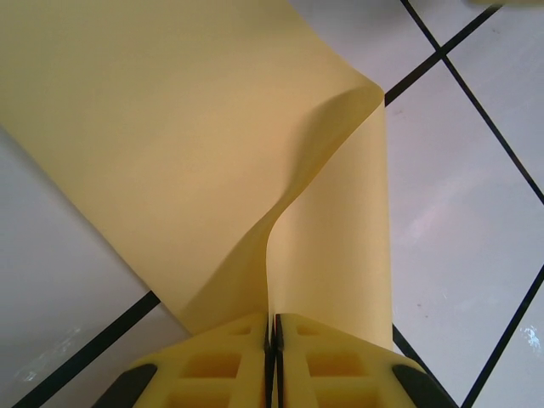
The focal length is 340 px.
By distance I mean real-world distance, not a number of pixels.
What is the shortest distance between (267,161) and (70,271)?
0.200 feet

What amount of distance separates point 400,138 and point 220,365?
0.101 metres

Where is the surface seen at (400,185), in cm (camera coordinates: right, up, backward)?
(4.8, 0.7, -12.3)

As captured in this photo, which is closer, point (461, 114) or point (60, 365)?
point (60, 365)

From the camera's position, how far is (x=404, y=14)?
0.457 feet

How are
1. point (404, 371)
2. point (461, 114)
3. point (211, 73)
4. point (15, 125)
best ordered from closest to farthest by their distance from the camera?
point (404, 371)
point (15, 125)
point (211, 73)
point (461, 114)

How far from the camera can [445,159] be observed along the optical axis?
13.4 centimetres

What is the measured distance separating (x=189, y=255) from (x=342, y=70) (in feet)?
0.278

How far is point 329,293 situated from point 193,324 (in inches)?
1.61

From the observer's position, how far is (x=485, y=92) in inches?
5.89

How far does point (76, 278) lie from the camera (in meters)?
0.082

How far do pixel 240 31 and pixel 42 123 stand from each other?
6.6 cm

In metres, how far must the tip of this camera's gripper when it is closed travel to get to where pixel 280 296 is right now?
0.009

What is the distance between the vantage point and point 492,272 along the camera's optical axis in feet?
0.433

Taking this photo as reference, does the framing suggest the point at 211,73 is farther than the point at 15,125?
Yes

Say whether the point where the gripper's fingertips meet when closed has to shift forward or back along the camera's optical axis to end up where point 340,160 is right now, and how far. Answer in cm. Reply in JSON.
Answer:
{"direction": "forward", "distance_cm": 1.9}

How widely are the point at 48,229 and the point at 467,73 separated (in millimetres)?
169

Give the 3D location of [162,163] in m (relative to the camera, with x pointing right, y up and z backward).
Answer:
(-0.030, 0.012, -0.094)

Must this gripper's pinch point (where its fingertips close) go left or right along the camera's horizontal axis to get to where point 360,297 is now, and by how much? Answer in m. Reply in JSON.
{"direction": "right", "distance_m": 0.027}

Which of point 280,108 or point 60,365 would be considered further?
point 280,108

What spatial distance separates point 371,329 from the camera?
0.345 ft

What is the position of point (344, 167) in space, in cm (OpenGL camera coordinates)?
(2.5, 1.3, -11.2)

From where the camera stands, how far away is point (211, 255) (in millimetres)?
93

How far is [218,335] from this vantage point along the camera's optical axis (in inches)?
3.01

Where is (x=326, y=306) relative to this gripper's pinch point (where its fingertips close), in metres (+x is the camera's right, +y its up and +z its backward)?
(0.016, 0.004, -0.008)

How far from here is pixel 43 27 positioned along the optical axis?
0.292 ft

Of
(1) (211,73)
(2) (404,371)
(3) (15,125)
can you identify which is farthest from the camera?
(1) (211,73)
